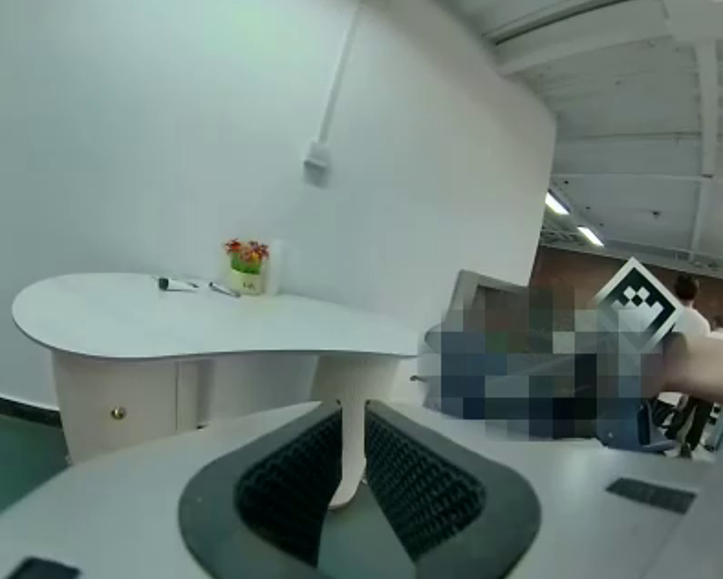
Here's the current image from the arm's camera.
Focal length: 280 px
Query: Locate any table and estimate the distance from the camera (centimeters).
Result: (204, 312), 69.1 centimetres
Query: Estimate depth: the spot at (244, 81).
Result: 83.1 centimetres
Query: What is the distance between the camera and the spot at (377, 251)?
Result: 130.2 centimetres
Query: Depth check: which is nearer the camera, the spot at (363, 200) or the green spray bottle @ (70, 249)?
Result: no green spray bottle in this image
